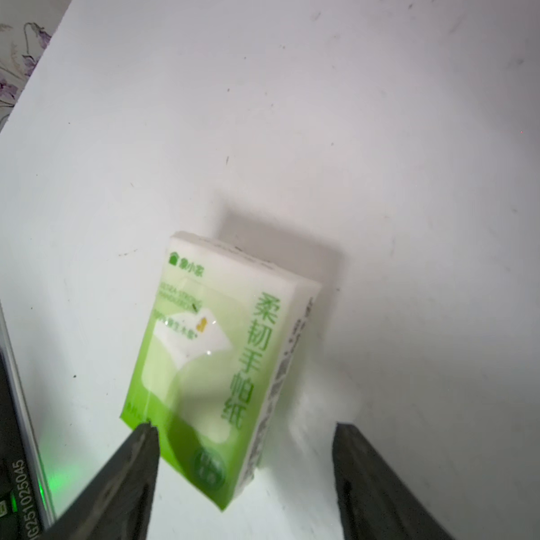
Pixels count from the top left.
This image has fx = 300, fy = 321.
Along the approach direction, how far is the light green soft tissue pack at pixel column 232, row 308 past the fingertips, in m? 0.014 metres forward.
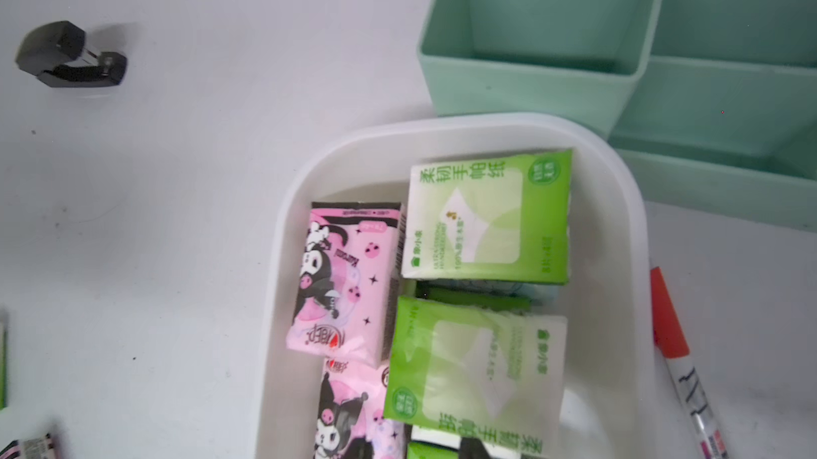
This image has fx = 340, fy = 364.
Along the approach direction, how far is the pink pack at pixel column 343, row 321 past the fingertips, in m? 0.065 metres forward.
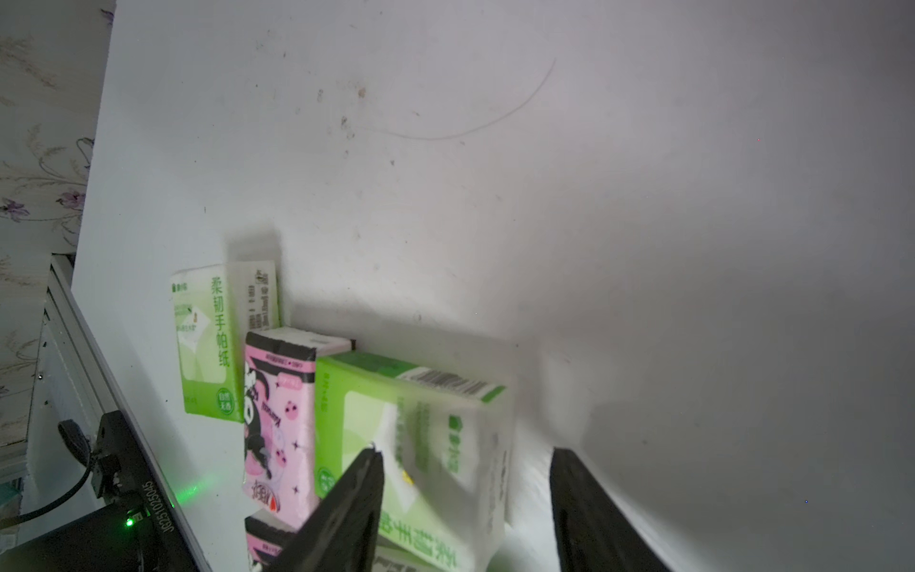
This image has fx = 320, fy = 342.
Along the approach direction, how far is the green tissue pack at pixel column 436, row 420 past the fingertips, in m? 0.007 metres forward.
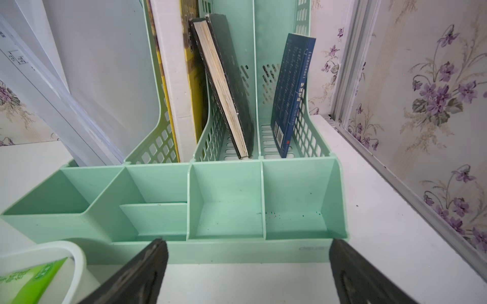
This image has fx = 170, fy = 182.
Along the approach direction, how far is the mint green slotted desk organizer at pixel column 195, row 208 past the fingertips, in m? 0.085 metres forward.
